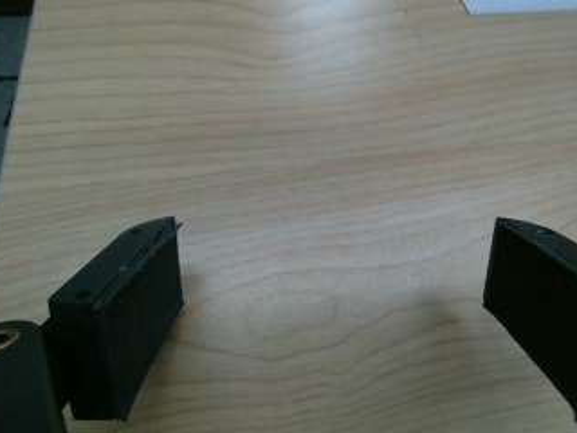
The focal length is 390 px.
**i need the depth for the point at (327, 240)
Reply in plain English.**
The point at (327, 240) lies at roughly 0.115 m from the camera.

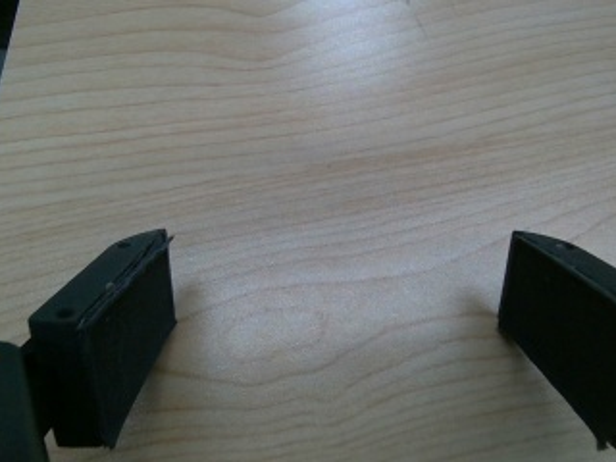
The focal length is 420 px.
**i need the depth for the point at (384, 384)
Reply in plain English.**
The point at (384, 384) lies at roughly 0.096 m from the camera.

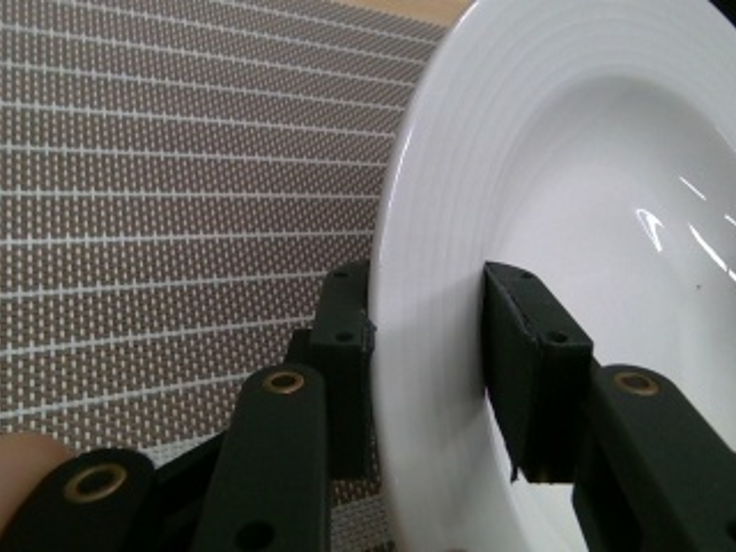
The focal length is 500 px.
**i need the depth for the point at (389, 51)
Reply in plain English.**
The point at (389, 51) lies at roughly 0.198 m from the camera.

